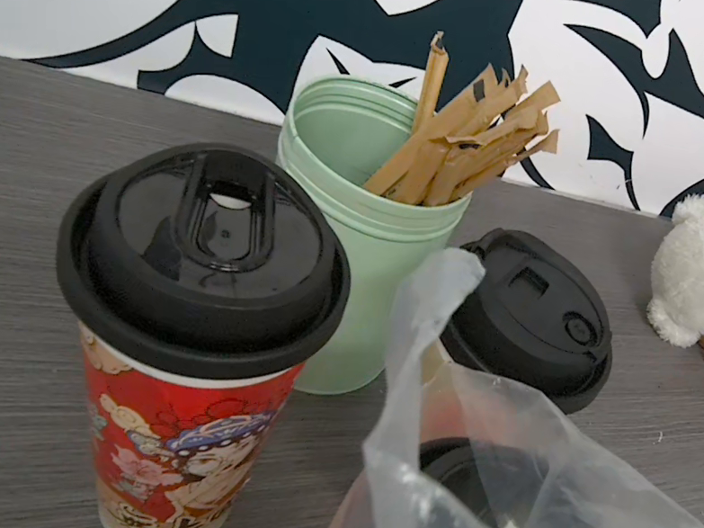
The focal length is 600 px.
Estimate depth: pixel (323, 331). Tell me briefly.
=> That's 22.0cm.
Estimate depth: pixel (96, 307). Tell me briefly.
=> That's 20.5cm.
Estimate depth: pixel (365, 137). Tell me briefly.
=> That's 39.1cm.
Estimate depth: pixel (599, 168). Tell me briefly.
=> That's 71.3cm.
Estimate depth: pixel (552, 221). Tell me briefly.
=> That's 63.9cm.
Estimate depth: pixel (173, 16). Tell me briefly.
=> That's 56.4cm.
What distance is pixel (237, 192) from the camera at? Tell me briefly.
=> The depth is 24.3cm.
Estimate how far pixel (237, 192) lies from pixel (96, 307) in the physical scene. Tell me briefly.
=> About 6.2cm apart.
